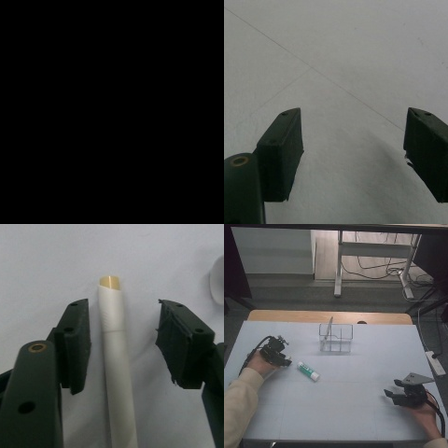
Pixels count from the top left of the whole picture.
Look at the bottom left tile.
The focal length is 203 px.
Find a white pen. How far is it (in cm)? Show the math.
Location: (116, 364)
Edge pixels: (105, 363), (129, 361)
Apparent span = √((129 − 105)² + (363 − 361)²) = 24 px
Real span ≈ 1.2 cm
Depth = focal length × real span / apparent span = 203 × 1.2 / 24 = 10.2 cm
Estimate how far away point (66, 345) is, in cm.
6.8
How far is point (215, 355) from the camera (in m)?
0.07
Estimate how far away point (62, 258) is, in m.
0.11
